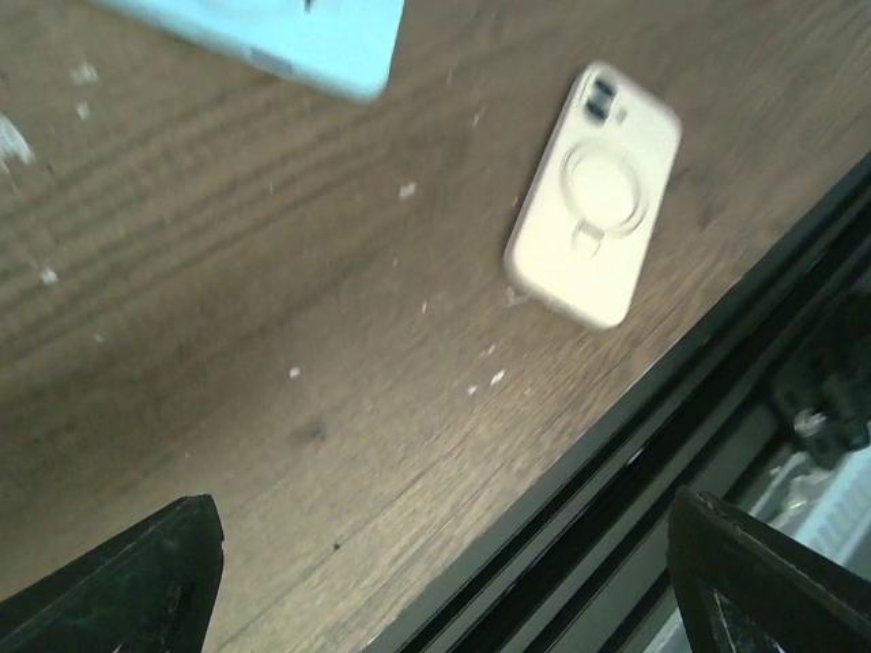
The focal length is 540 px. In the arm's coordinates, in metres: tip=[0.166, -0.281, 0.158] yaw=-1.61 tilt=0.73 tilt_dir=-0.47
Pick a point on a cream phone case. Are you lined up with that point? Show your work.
Cream phone case: pixel (576, 250)
Going straight down, the gripper lands at: (325, 480)
Gap right in the picture ≈ 0.127 m
Gap up in the picture ≈ 0.115 m
Picture right, in the arm's axes = (cos(yaw), sin(yaw)) = (cos(-1.61), sin(-1.61)) = (-0.039, -0.999)
Picture up, in the arm's axes = (-sin(yaw), cos(yaw)) = (0.999, -0.039)
Move = gap right · picture right + gap up · picture up = 0.127 · (-0.039, -0.999) + 0.115 · (0.999, -0.039) = (0.110, -0.131) m
Target = tip + move = (0.166, -0.281) + (0.110, -0.131) = (0.276, -0.412) m
Distance to move = √(0.110² + (-0.131)²) = 0.171 m
Lined up (within 0.02 m)? 0.171 ≥ 0.02, so no
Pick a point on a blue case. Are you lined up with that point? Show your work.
Blue case: pixel (331, 44)
Going straight down, the gripper lands at: (325, 480)
Gap right in the picture ≈ -0.008 m
Gap up in the picture ≈ 0.205 m
Picture right, in the arm's axes = (cos(yaw), sin(yaw)) = (cos(-1.61), sin(-1.61)) = (-0.039, -0.999)
Picture up, in the arm's axes = (-sin(yaw), cos(yaw)) = (0.999, -0.039)
Move = gap right · picture right + gap up · picture up = -0.008 · (-0.039, -0.999) + 0.205 · (0.999, -0.039) = (0.205, 0.000) m
Target = tip + move = (0.166, -0.281) + (0.205, 0.000) = (0.371, -0.281) m
Distance to move = √(0.205² + 0.000²) = 0.205 m
Lined up (within 0.02 m)? 0.205 ≥ 0.02, so no
